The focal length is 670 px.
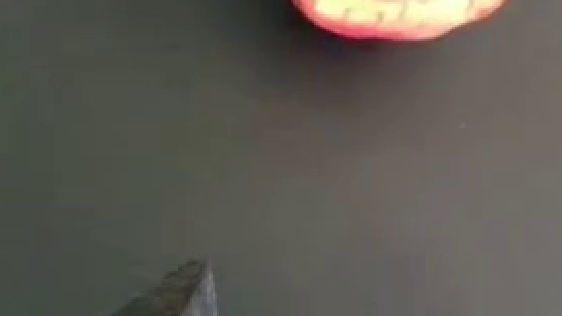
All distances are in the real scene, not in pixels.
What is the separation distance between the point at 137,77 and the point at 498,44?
11.0 centimetres

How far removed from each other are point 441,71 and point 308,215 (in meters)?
0.061

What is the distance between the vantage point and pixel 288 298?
193mm

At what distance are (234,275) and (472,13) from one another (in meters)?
0.096

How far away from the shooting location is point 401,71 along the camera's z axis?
0.208 m

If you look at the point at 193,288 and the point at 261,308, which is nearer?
the point at 193,288

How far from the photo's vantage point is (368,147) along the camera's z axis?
0.665 ft

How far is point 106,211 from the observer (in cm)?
19.8

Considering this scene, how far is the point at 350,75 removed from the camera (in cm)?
20.8

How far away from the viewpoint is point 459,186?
200 mm

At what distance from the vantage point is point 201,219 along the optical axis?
19.8 cm

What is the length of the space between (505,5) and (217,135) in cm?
10.0

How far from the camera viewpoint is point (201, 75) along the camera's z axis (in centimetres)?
20.7

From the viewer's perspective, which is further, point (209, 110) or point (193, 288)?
point (209, 110)

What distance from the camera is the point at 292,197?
199 millimetres

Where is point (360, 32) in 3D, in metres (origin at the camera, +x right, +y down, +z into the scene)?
(0.020, -0.031, 0.169)

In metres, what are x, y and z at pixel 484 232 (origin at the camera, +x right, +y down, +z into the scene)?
(0.061, 0.022, 0.197)

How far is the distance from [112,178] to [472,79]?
0.110 m

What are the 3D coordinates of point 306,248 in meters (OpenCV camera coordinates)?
(0.008, 0.026, 0.196)
